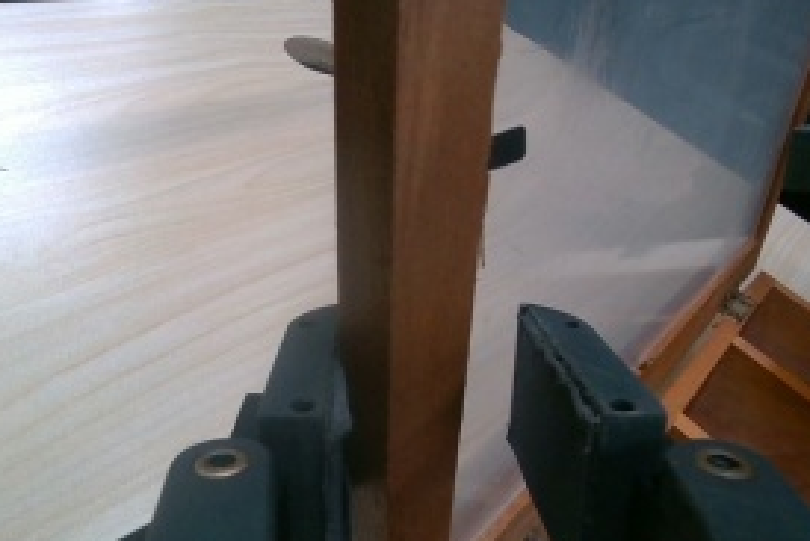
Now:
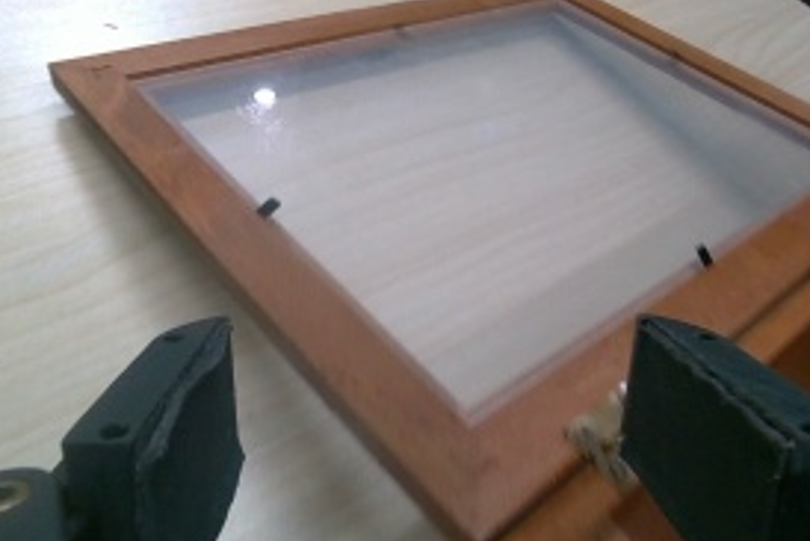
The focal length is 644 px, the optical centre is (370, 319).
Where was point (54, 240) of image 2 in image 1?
out of view
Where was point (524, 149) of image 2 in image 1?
hidden
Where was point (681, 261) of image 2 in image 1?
hidden
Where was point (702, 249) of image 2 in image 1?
hidden
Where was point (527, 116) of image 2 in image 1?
hidden
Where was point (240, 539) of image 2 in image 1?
out of view
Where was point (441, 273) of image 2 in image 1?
hidden
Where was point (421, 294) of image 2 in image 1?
hidden
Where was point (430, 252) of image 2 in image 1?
hidden
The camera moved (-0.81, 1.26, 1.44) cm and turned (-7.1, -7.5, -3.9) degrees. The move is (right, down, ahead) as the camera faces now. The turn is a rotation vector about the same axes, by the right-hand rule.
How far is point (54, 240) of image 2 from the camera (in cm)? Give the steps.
In image 1: out of view, so can't triangulate
Depth by eye ≈ 18.5 cm
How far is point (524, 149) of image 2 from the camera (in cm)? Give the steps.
In image 1: hidden, so can't triangulate
Depth by eye ≈ 26.8 cm
